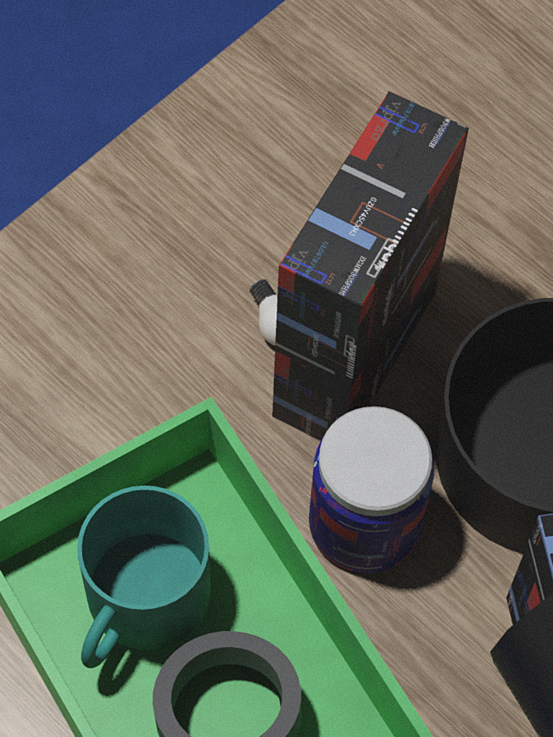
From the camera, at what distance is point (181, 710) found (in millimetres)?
1341

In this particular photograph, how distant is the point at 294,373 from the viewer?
135.8cm

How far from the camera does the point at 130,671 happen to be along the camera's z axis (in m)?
1.352

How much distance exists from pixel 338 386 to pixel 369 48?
15.12 inches

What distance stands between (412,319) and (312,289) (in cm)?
22.9

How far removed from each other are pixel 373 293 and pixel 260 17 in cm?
120.3

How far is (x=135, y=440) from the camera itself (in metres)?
1.353

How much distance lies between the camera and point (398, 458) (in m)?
1.297

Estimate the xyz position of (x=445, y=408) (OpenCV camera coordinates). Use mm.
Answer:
(120, 28, 1347)

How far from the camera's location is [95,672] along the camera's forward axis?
4.434 ft

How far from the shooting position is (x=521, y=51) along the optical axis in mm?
1598

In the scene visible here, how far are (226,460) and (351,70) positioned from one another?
0.385m

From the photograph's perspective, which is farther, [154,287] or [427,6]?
[427,6]

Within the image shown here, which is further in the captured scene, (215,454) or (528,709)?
(215,454)

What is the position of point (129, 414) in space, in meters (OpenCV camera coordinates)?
(-0.112, 0.035, 1.444)

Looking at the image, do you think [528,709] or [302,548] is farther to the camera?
[302,548]

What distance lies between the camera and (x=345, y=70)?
1.586 meters
